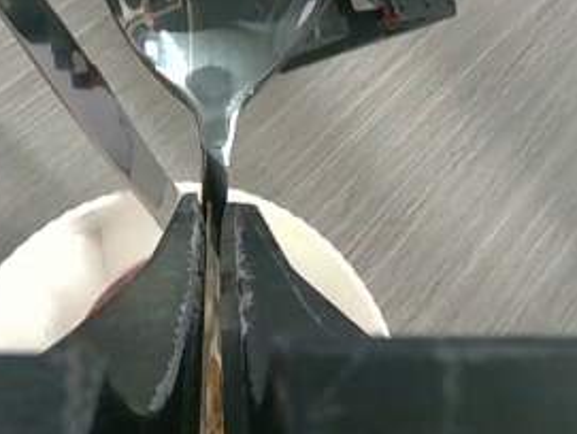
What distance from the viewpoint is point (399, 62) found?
1.418 ft

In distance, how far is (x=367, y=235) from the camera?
40.4 centimetres

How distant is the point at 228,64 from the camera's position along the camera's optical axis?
5.00 inches

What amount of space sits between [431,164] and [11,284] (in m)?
0.250

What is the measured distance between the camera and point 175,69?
5.02 inches

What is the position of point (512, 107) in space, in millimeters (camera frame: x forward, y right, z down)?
(462, 122, -61)

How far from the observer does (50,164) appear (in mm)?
338

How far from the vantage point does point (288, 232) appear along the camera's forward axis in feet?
0.913

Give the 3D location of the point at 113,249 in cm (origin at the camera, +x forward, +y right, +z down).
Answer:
(25.4, -5.3, 1.0)

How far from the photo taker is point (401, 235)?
1.354ft

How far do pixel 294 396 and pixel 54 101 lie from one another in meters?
0.324

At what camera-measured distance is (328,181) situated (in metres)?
0.399

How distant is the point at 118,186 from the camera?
35.0 centimetres

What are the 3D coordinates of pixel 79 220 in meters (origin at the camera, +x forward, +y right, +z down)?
(0.243, -0.061, 0.001)
